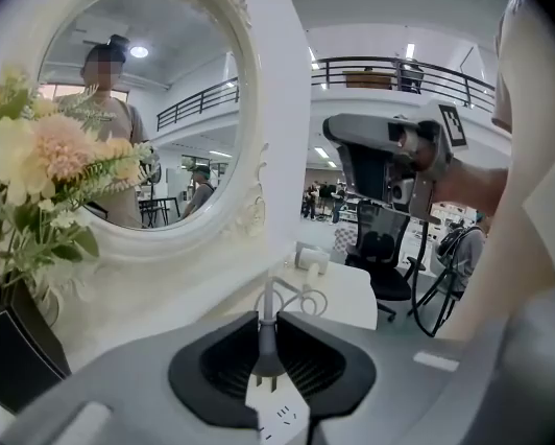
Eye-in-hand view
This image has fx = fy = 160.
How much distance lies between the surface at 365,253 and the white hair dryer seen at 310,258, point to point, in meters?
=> ~1.183 m
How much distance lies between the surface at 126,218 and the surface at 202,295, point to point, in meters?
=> ~0.200 m
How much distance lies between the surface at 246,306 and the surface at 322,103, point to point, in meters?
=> ~3.565 m
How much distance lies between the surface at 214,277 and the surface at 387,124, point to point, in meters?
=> ~0.377 m
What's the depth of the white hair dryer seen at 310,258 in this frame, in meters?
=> ~0.544 m
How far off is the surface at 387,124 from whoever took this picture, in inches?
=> ~5.3 in
